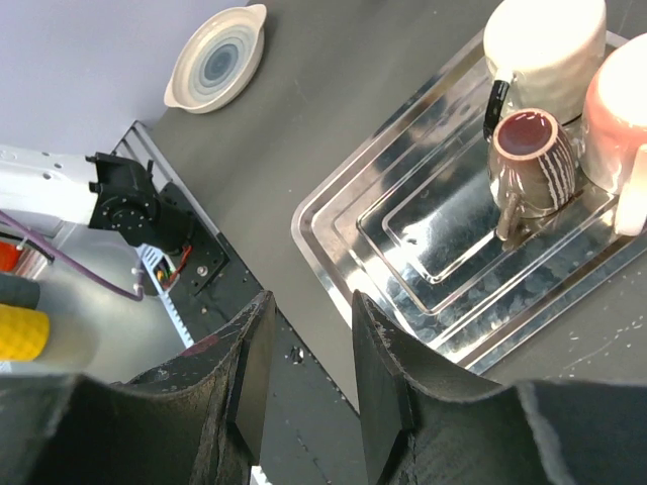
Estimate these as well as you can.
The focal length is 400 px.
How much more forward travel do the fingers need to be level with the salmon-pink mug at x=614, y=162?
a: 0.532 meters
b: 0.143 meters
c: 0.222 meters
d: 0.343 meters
b
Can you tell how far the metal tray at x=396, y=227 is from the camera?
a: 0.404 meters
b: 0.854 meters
a
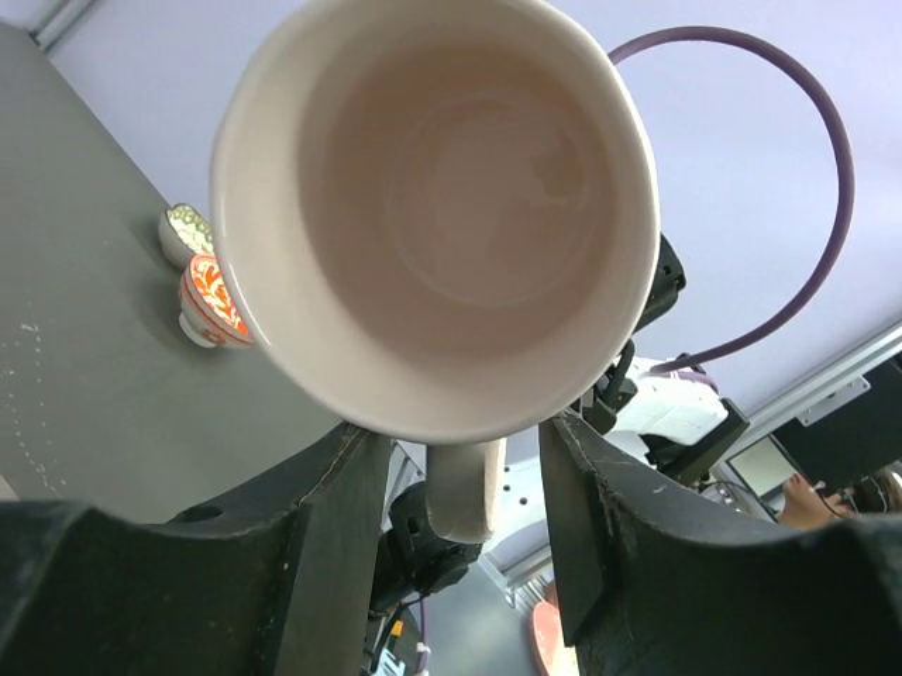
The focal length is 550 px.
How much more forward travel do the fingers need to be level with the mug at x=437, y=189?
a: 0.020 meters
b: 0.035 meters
b
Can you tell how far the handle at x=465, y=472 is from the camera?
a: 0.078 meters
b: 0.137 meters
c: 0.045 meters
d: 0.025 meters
b
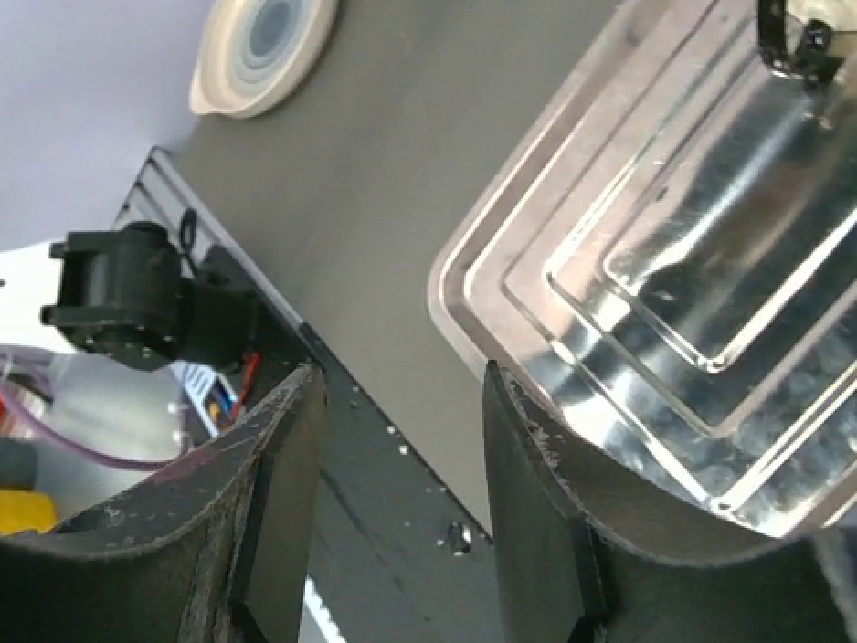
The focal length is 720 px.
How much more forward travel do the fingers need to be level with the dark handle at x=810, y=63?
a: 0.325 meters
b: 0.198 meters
b
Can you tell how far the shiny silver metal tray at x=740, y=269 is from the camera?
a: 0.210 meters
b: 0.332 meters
b
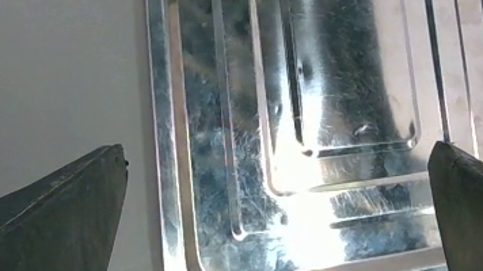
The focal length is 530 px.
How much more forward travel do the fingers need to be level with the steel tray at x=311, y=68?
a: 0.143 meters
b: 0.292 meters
a
